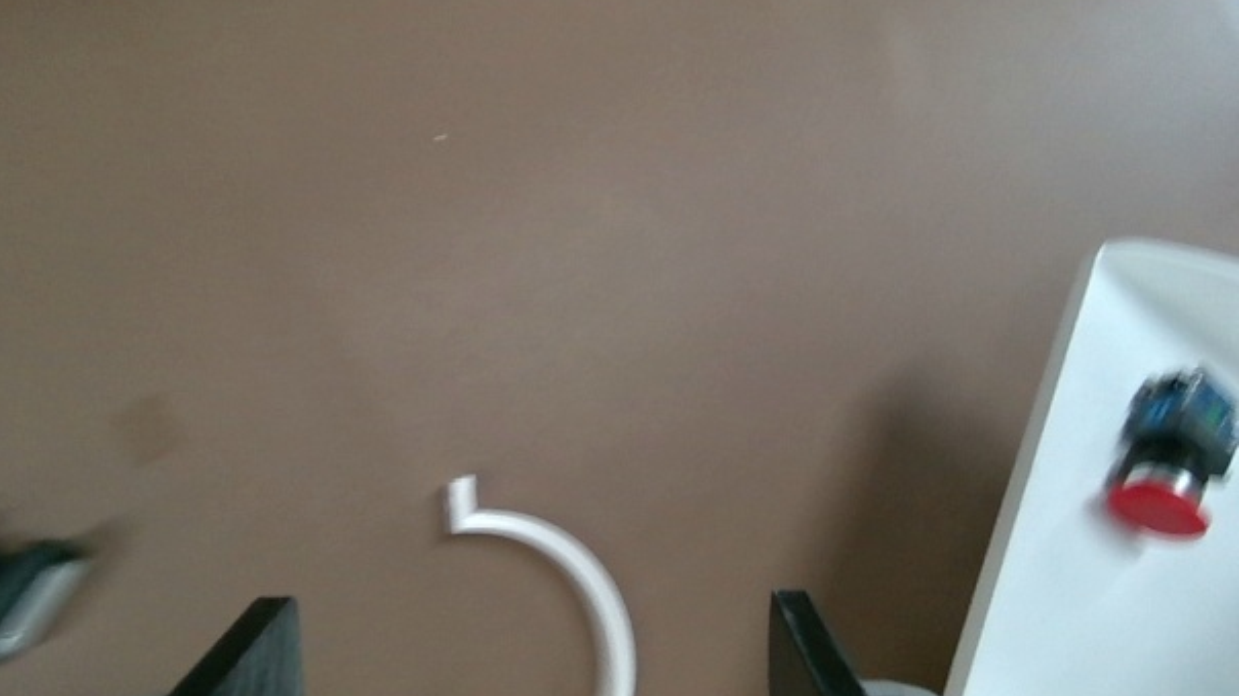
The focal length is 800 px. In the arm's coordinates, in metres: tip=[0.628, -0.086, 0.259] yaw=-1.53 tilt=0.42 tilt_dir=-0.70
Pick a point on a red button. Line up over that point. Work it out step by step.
Red button: at (1153, 508)
Where the gripper would land: (425, 541)
Offset right in the picture: about 0.307 m
Offset up in the picture: about 0.012 m
Picture right, in the arm's axes = (cos(yaw), sin(yaw)) = (cos(-1.53), sin(-1.53)) = (0.041, -0.999)
Picture up, in the arm's axes = (-sin(yaw), cos(yaw)) = (0.999, 0.041)
Move = offset right * picture right + offset up * picture up = 0.307 * (0.041, -0.999) + 0.012 * (0.999, 0.041) = (0.025, -0.306) m
Target = tip + move = (0.628, -0.086) + (0.025, -0.306) = (0.653, -0.392) m
Distance to move = sqrt(0.025^2 + (-0.306)^2) = 0.307 m
Lined up already (within 0.02 m)? 0.307 >= 0.02, so no
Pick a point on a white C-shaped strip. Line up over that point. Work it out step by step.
White C-shaped strip: at (466, 518)
Where the gripper would land: (425, 541)
Offset right in the picture: about 0.019 m
Offset up in the picture: about 0.011 m
Picture right, in the arm's axes = (cos(yaw), sin(yaw)) = (cos(-1.53), sin(-1.53)) = (0.041, -0.999)
Picture up, in the arm's axes = (-sin(yaw), cos(yaw)) = (0.999, 0.041)
Move = offset right * picture right + offset up * picture up = 0.019 * (0.041, -0.999) + 0.011 * (0.999, 0.041) = (0.012, -0.019) m
Target = tip + move = (0.628, -0.086) + (0.012, -0.019) = (0.640, -0.105) m
Distance to move = sqrt(0.012^2 + (-0.019)^2) = 0.022 m
Lined up already (within 0.02 m)? 0.022 >= 0.02, so no
